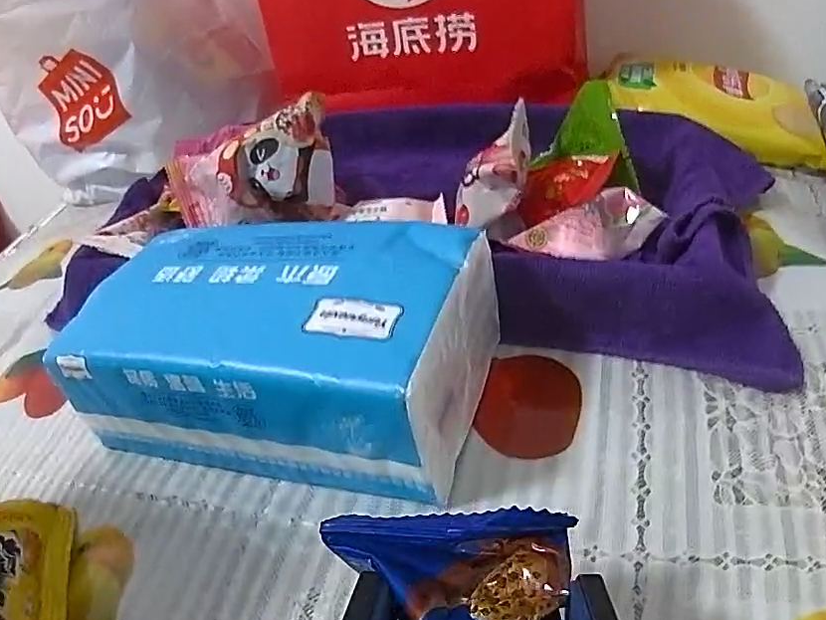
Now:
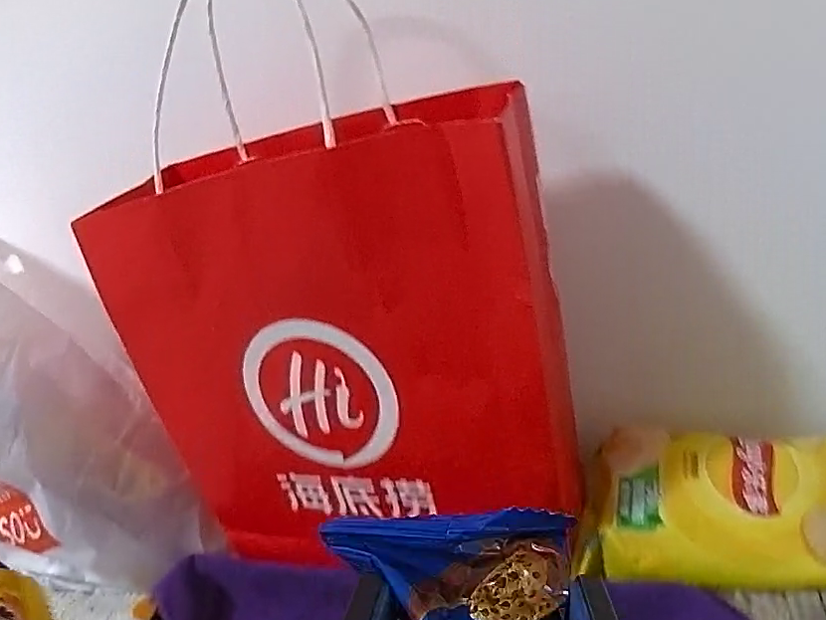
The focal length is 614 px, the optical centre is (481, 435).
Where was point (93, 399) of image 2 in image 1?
[190, 3]
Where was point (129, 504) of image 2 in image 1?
[204, 78]
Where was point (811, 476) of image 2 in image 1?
[781, 92]
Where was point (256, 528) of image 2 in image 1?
[315, 90]
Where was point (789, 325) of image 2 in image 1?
[761, 1]
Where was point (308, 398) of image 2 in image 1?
out of view
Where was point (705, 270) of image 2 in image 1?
out of view
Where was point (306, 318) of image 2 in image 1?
out of view
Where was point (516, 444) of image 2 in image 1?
out of view
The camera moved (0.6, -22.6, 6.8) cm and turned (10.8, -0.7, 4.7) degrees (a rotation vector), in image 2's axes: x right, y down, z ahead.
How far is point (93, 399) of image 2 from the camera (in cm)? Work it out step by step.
Same point in image 1: (190, 3)
Lens distortion: too large to triangulate
Depth by eye ≈ 34.4 cm
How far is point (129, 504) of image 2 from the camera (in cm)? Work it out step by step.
Same point in image 1: (204, 78)
Lens distortion: too large to triangulate
Depth by eye ≈ 35.8 cm
